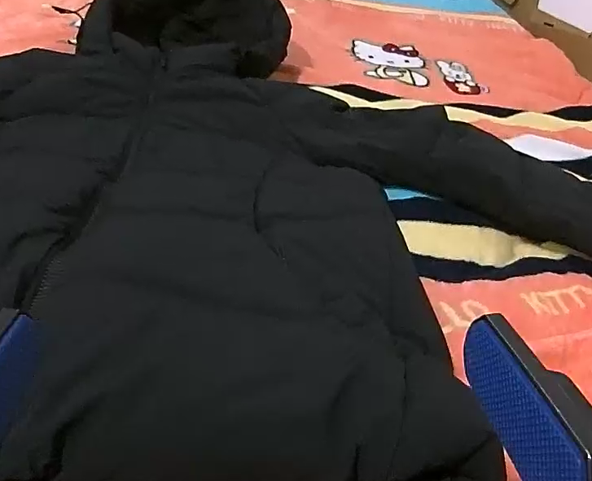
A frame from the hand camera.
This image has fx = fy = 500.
(1) From the camera's viewpoint, is the point at column 182, row 220 closer in than the point at column 144, row 310?
Solution: Nope.
(2) From the camera's viewpoint, is the point at column 296, row 286 closer in than the point at column 347, row 60?
Solution: Yep.
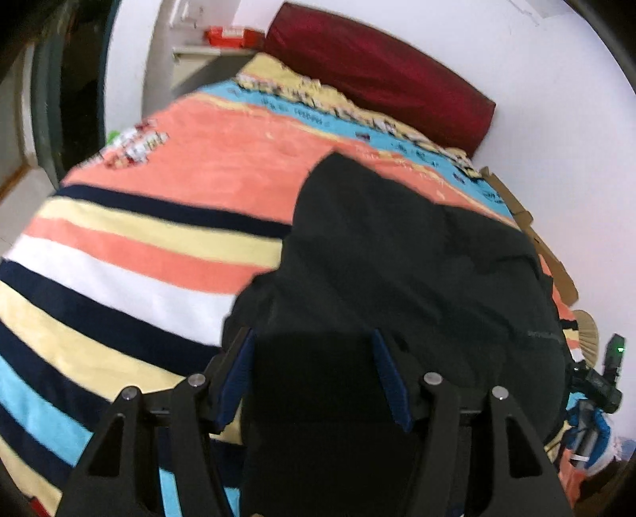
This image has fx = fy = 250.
(3) From the camera's viewpoint, is the point at column 443, row 130 closer in than the point at column 264, row 70?
Solution: Nope.
(4) From the camera's viewpoint, is the point at column 154, row 368 closer in than the point at column 193, row 276?
Solution: Yep.
